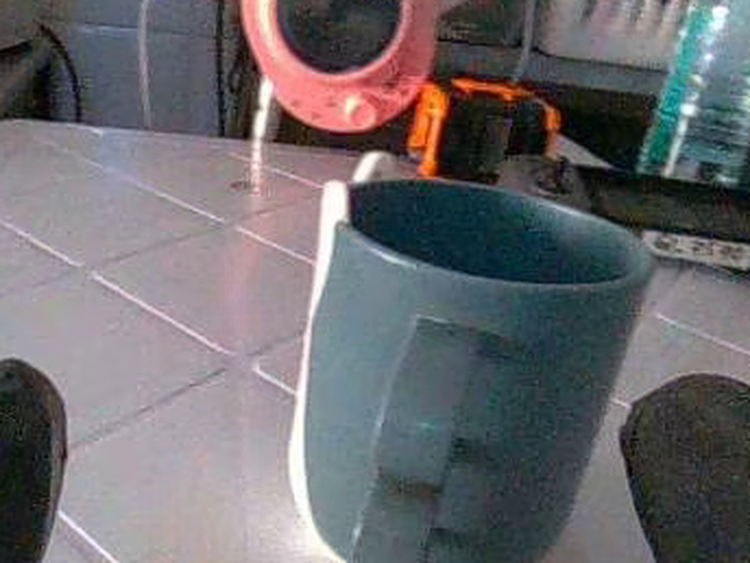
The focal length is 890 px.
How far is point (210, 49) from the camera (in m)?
0.86
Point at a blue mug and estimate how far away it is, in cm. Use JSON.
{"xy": [463, 382], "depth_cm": 19.2}
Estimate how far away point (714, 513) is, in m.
0.08
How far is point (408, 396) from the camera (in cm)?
19.7
